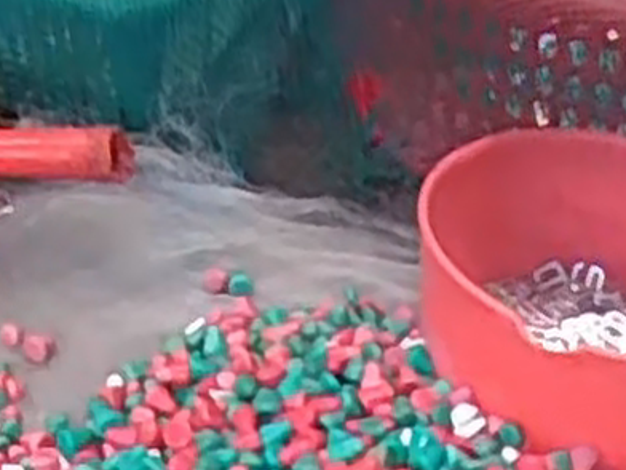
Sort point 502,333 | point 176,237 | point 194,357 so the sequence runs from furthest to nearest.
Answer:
point 176,237 > point 194,357 > point 502,333

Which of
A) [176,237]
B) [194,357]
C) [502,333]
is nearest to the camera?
[502,333]

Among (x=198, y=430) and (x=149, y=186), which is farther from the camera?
(x=149, y=186)

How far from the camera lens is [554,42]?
62.3 cm

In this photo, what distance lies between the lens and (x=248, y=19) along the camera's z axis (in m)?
0.899

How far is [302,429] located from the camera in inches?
22.52

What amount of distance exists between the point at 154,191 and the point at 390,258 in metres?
0.142

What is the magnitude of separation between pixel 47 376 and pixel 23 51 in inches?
8.85

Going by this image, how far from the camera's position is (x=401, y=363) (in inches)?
24.29

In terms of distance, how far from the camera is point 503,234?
2.253ft

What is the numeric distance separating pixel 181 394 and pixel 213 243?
0.395 feet

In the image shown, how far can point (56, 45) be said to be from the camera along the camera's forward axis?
755 millimetres

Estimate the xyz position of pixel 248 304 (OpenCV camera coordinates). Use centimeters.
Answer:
(-3.6, 3.8, 68.7)

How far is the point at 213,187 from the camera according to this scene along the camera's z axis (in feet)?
2.391

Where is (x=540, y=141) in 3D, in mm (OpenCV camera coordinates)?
(121, -49, 664)

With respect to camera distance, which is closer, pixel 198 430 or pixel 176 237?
pixel 198 430

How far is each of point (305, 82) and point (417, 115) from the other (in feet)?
0.233

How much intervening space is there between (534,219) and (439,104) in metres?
0.109

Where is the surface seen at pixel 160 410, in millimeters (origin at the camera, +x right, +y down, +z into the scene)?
(-75, 86, 614)

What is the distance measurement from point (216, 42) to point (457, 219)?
0.242 meters

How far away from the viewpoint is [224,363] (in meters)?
0.633

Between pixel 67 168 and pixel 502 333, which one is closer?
pixel 502 333

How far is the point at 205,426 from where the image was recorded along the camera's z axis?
589mm
